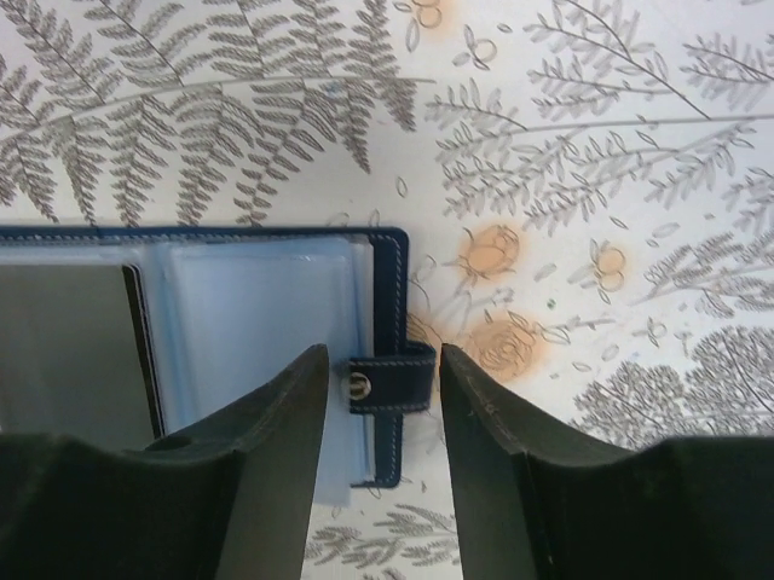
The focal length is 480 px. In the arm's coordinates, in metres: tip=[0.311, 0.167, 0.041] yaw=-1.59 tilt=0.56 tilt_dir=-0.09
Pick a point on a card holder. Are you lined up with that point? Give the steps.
Card holder: pixel (391, 381)
Going straight down, the gripper lands at: (380, 334)
Gap right in the image ≈ 0.003 m
Gap up in the image ≈ -0.013 m
Image right, in the arm's axes = (cos(yaw), sin(yaw)) = (cos(-1.59), sin(-1.59)) = (-0.019, -1.000)
Image up, in the arm's axes = (-sin(yaw), cos(yaw)) = (1.000, -0.019)
Move = gap right · image right + gap up · image up = 0.003 · (-0.019, -1.000) + (-0.013) · (1.000, -0.019) = (-0.013, -0.003) m
Goal = tip + move = (0.311, 0.167) + (-0.013, -0.003) = (0.298, 0.164) m
Distance to move = √((-0.013)² + (-0.003)²) = 0.013 m
Lined up (within 0.02 m)? 0.013 < 0.02, so yes
